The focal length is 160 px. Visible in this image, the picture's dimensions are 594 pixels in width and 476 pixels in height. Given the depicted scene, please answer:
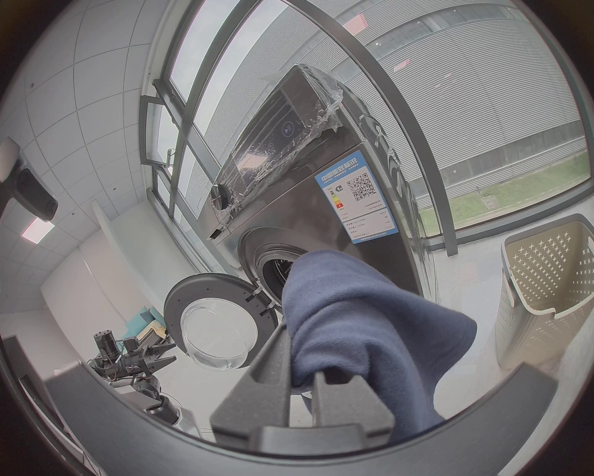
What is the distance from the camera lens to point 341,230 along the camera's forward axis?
8.82 inches

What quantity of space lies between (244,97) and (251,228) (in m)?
1.184

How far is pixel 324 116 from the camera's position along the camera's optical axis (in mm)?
136

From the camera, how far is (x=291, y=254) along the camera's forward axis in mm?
332

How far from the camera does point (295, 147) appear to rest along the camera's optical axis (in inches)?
6.91

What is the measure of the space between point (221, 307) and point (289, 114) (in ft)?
1.881

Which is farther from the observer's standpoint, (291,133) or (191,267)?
(191,267)

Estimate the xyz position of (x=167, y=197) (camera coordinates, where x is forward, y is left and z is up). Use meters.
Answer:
(2.817, 2.785, 0.842)

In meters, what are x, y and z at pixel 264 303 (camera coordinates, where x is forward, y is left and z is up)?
(0.540, 0.116, -0.235)

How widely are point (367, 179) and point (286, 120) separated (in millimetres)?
118

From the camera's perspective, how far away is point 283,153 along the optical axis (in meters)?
0.189

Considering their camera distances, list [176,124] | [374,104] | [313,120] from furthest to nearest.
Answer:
[176,124]
[374,104]
[313,120]

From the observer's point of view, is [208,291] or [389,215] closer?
[389,215]

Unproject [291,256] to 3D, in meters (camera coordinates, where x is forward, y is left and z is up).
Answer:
(0.333, 0.011, -0.041)

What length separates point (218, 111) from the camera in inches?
42.63

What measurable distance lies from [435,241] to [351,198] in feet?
3.150

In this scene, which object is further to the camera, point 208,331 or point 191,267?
point 191,267

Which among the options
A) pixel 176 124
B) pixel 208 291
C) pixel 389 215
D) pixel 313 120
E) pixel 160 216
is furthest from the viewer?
pixel 160 216

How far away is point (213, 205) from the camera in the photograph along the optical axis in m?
0.390

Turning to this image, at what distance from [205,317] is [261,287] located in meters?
0.237

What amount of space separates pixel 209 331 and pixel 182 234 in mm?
3801

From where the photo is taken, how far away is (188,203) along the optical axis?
2433 mm

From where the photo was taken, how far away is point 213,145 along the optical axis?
4.441 ft
